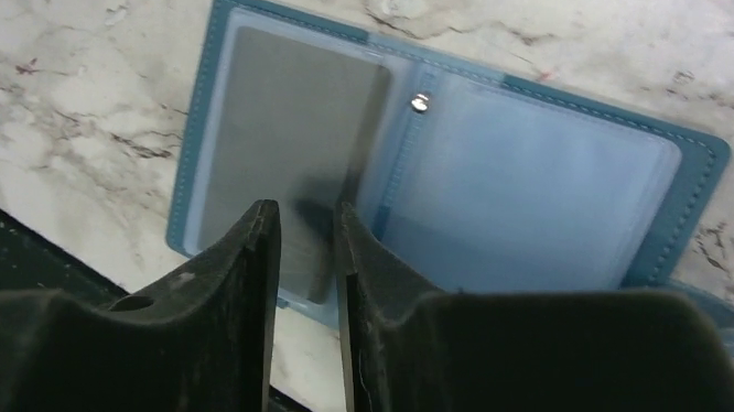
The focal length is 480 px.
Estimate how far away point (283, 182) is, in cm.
17.1
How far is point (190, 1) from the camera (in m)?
0.174
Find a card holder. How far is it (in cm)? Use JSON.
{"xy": [525, 187], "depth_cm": 14.0}
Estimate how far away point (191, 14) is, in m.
0.174
